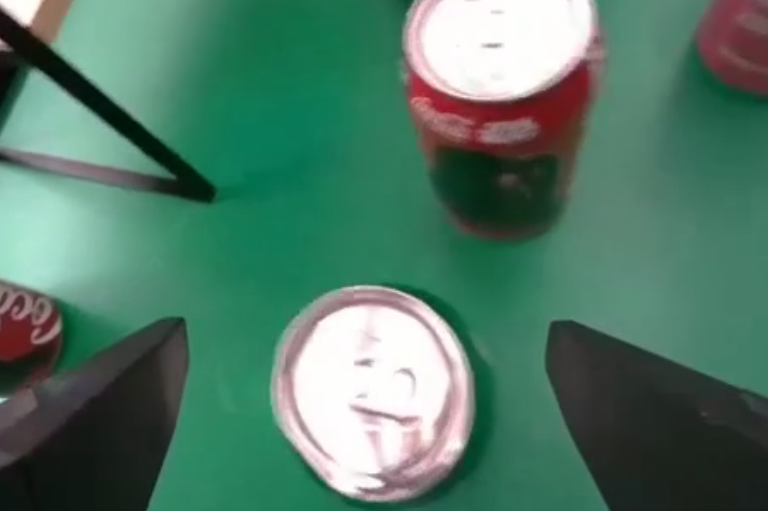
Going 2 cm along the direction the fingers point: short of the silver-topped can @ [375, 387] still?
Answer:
Yes.
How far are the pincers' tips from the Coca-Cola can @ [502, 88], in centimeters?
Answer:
9.5 cm.
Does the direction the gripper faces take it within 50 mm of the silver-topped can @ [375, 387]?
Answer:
Yes.
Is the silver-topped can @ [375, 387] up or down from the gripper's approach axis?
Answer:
Down.
